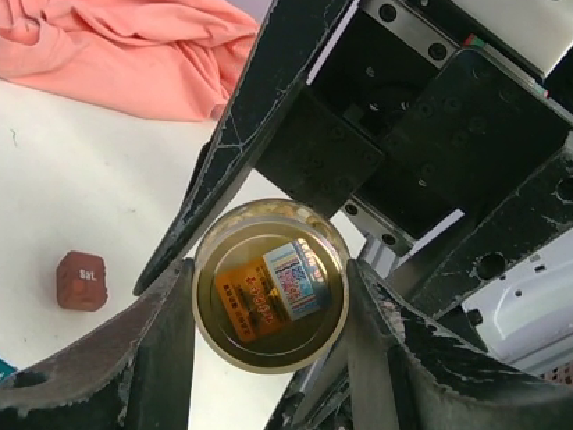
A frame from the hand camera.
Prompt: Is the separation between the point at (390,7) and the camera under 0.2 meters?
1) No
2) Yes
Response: 2

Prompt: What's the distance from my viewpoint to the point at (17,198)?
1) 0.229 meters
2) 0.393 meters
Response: 2

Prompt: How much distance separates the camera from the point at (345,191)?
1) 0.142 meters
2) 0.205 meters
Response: 2

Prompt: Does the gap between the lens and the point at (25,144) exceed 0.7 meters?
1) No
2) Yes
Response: 1

